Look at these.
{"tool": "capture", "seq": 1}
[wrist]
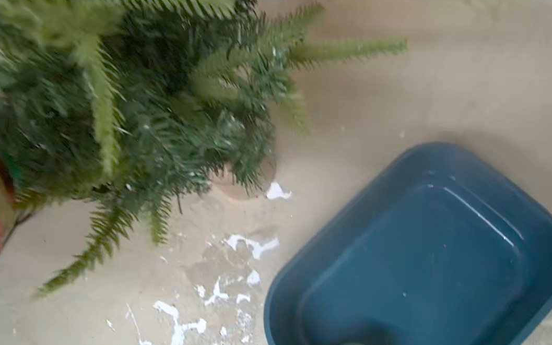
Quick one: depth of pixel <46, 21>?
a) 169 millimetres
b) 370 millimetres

a) 169 millimetres

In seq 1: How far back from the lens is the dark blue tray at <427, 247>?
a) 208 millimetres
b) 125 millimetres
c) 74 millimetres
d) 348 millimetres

d) 348 millimetres

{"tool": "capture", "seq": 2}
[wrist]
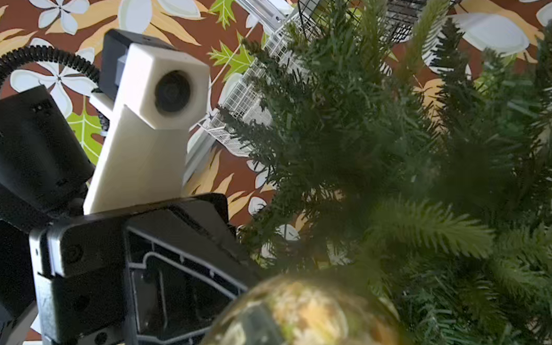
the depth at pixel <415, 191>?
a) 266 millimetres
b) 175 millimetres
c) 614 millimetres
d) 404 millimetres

b) 175 millimetres

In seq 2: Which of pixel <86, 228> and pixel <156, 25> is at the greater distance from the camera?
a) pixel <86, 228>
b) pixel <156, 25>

b) pixel <156, 25>

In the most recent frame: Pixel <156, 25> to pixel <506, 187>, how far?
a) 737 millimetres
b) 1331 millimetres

a) 737 millimetres

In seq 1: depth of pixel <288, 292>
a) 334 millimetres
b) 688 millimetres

a) 334 millimetres

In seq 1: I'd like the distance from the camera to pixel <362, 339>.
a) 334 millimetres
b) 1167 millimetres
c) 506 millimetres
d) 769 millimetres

a) 334 millimetres

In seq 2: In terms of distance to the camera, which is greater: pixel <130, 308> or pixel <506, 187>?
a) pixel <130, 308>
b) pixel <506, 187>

b) pixel <506, 187>

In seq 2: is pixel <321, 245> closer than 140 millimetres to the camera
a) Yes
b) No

b) No

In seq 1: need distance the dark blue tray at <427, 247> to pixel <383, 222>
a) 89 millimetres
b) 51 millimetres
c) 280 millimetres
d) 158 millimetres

b) 51 millimetres

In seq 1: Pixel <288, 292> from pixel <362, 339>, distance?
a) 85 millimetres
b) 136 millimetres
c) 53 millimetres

a) 85 millimetres

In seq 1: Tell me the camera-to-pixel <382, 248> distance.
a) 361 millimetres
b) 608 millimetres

a) 361 millimetres

